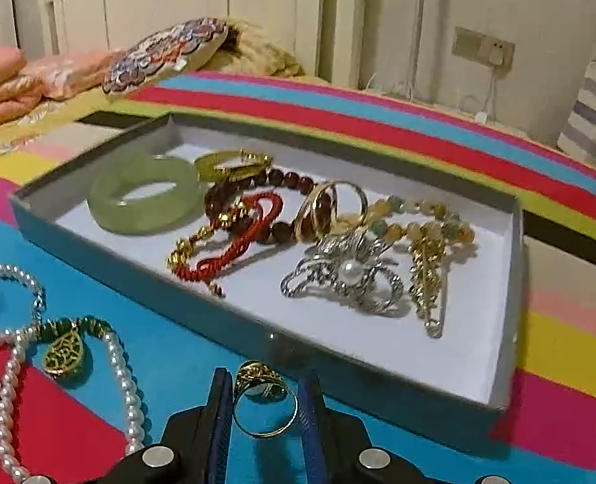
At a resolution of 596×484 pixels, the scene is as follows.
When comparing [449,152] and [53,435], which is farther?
[449,152]

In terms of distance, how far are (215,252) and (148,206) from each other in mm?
52

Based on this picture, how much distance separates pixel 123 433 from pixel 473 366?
15.2 centimetres

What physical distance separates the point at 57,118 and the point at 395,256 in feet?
3.630

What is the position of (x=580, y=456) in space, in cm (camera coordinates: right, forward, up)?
(13.0, 12.5, -8.9)

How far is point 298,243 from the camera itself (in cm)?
22.8

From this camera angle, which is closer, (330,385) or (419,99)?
(330,385)

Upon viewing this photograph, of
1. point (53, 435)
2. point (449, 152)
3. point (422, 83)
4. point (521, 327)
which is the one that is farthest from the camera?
point (422, 83)

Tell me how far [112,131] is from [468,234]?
0.363 m

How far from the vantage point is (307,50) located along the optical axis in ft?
3.755

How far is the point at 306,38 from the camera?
1123 mm

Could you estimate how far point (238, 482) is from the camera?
0.392ft

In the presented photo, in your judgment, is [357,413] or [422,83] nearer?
[357,413]

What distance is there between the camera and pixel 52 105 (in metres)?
1.077

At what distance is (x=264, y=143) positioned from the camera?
1.008 ft

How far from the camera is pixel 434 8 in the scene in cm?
95.1

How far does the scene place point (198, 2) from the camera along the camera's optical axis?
1.194 metres

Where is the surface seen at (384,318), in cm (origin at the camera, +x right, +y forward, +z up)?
(4.2, 18.5, -3.6)

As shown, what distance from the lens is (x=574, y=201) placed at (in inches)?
12.82

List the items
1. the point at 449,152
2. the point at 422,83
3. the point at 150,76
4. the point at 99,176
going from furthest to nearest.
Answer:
the point at 422,83, the point at 150,76, the point at 449,152, the point at 99,176

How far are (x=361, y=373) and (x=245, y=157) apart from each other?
0.729 ft

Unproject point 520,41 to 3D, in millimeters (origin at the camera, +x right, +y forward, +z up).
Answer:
(623, 884, 572)

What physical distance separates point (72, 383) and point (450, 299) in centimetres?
18.8
